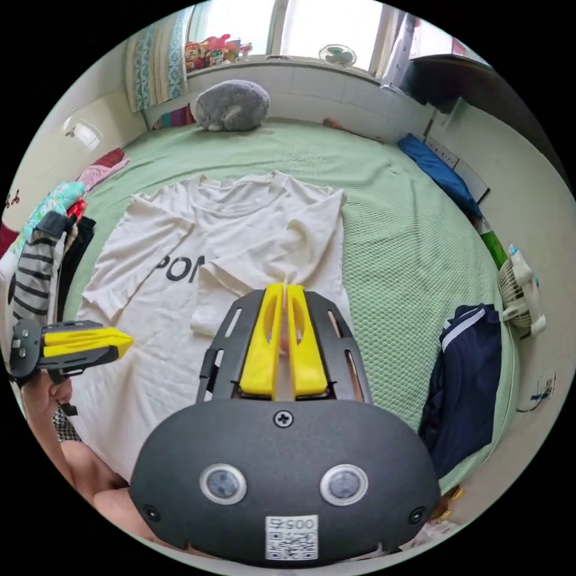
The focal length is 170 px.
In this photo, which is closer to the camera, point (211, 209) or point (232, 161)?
point (211, 209)

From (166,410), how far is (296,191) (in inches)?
17.05

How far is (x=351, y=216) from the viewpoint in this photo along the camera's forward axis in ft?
1.001

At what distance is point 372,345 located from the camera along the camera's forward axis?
198 mm

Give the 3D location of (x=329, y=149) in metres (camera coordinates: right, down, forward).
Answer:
(0.158, -0.569, 0.521)

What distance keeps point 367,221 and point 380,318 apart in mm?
209

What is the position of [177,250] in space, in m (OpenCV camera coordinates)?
(-0.195, -0.071, 0.249)

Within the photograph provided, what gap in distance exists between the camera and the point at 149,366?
0.170m

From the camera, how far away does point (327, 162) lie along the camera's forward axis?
448mm

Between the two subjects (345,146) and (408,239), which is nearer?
(408,239)

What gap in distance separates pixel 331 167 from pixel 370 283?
42.5 cm

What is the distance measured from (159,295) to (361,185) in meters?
0.527

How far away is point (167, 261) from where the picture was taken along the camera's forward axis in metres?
0.238

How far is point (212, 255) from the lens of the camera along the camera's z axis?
0.246 meters

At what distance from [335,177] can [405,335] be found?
0.413 m

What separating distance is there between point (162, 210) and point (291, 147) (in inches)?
20.81

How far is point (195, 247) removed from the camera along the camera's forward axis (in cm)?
25.2

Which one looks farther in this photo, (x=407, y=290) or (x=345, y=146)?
(x=345, y=146)

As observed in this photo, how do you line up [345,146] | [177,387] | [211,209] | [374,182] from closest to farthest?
[177,387]
[211,209]
[374,182]
[345,146]

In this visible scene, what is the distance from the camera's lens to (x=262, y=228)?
27.5 cm

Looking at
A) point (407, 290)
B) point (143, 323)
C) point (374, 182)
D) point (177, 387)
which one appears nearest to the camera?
point (177, 387)

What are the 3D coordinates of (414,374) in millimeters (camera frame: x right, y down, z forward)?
(179, 119, 183)

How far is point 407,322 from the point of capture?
21.5 centimetres
